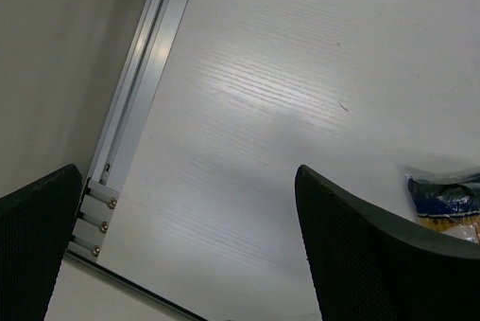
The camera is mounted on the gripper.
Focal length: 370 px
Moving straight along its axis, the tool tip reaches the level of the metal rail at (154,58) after 21.9 cm.
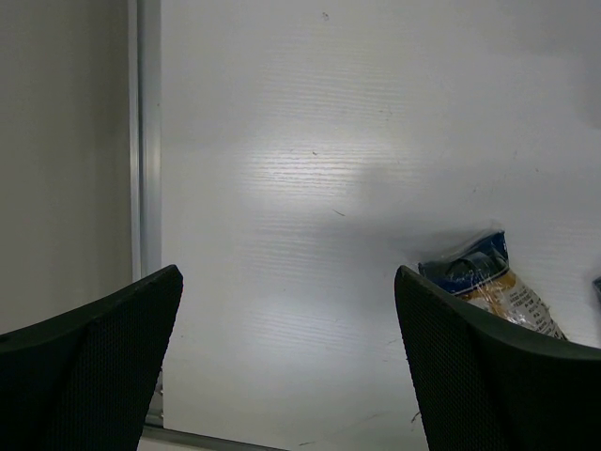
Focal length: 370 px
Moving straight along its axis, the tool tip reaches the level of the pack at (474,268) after 7.9 cm.
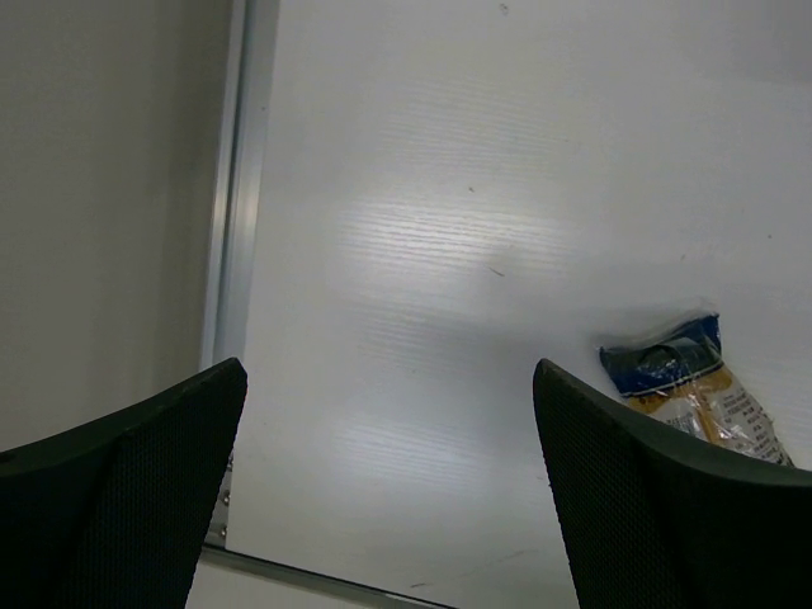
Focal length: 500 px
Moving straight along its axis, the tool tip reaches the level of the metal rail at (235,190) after 22.0 cm.
